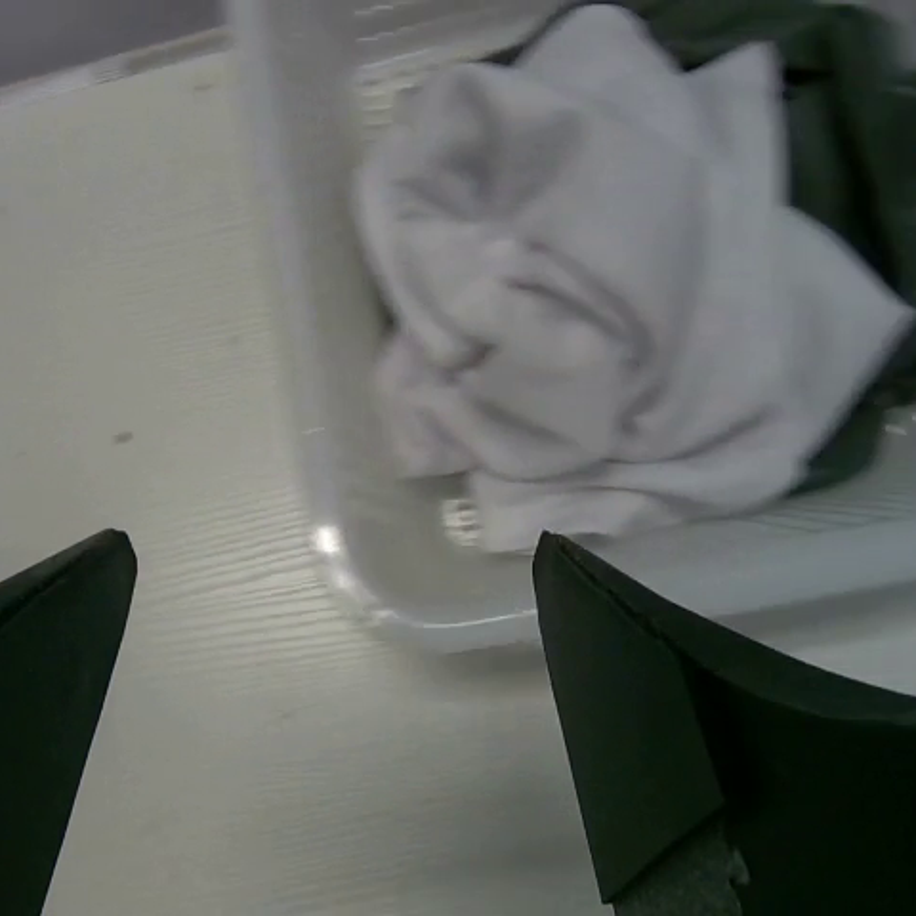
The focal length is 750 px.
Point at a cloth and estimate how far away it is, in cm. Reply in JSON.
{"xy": [632, 342], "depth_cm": 24.6}
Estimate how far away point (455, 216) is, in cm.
26.9
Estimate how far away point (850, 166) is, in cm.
26.2
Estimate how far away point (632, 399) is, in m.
0.255
